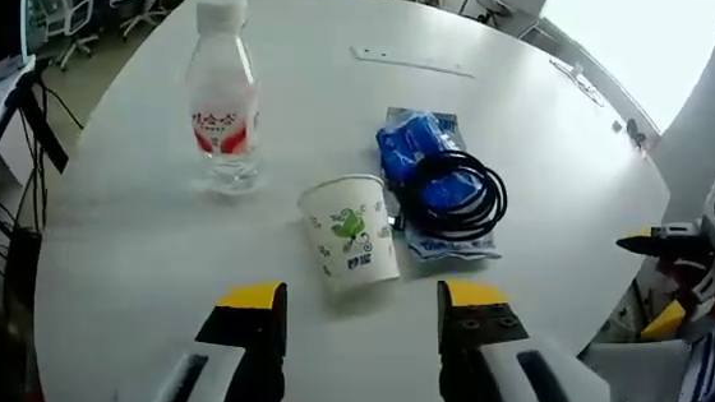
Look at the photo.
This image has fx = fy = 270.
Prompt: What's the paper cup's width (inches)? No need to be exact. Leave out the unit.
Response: 2

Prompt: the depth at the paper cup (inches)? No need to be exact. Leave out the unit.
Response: 8

